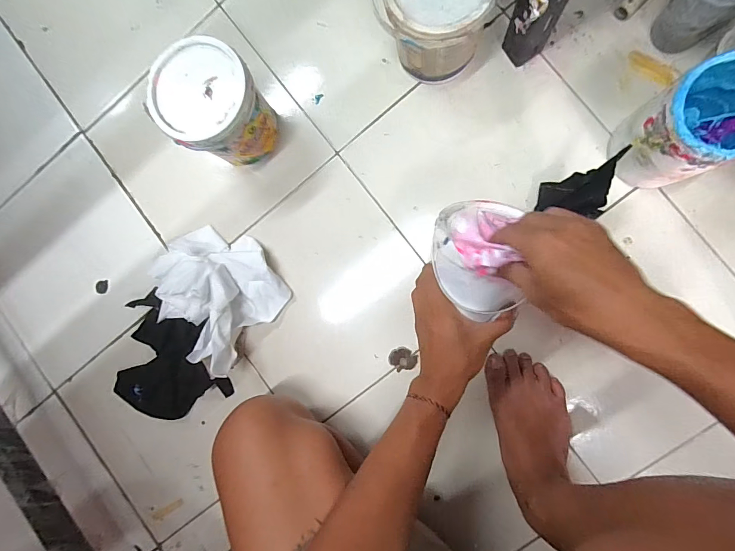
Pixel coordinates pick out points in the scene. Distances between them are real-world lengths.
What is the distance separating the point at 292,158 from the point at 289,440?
0.39m

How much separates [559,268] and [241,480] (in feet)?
1.24

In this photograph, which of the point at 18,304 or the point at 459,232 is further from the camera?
the point at 18,304

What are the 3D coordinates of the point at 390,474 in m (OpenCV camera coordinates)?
(0.021, 0.186, 0.346)

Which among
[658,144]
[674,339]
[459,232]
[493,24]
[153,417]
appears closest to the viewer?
[674,339]

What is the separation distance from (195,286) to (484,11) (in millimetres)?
482

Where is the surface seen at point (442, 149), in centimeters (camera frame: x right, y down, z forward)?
(10.6, -17.8, 52.5)

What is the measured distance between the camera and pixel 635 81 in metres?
0.49

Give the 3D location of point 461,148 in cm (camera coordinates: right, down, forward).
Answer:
(13.2, -17.8, 52.1)

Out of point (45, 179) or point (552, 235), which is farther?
point (45, 179)

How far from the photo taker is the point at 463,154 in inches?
20.48

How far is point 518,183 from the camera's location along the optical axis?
0.51m

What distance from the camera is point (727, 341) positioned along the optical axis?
0.25 metres

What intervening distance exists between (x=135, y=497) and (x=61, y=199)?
0.50 metres

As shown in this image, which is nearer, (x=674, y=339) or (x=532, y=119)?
(x=674, y=339)

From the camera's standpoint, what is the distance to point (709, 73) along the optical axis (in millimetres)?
399

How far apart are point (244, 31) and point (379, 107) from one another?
23.5cm

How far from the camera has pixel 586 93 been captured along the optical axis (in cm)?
50.3

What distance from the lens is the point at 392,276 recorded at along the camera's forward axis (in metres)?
0.54

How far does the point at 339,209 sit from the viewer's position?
1.814ft

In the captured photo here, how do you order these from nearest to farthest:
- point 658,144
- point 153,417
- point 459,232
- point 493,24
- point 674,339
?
point 674,339
point 459,232
point 658,144
point 493,24
point 153,417

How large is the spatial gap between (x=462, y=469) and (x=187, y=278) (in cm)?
46.7

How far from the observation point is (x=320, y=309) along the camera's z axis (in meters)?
0.55
